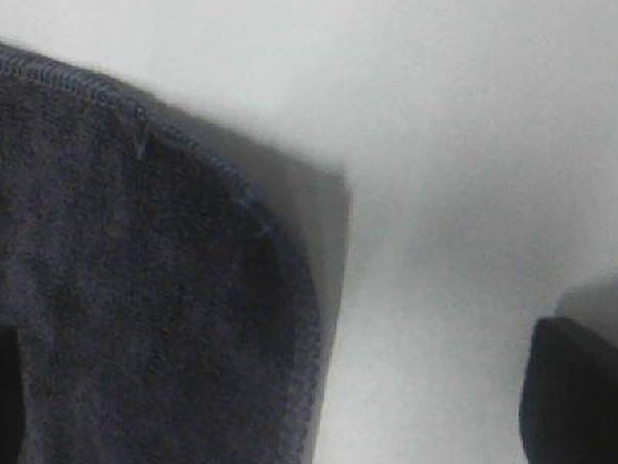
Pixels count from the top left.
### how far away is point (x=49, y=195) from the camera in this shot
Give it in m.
~0.175 metres

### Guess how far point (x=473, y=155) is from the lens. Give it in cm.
~12.4 centimetres

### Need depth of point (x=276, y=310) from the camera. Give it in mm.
~152 millimetres

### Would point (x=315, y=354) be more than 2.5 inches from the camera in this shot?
yes

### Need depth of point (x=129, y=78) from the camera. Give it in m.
~0.157 metres

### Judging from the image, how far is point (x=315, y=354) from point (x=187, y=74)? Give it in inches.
~2.4 inches

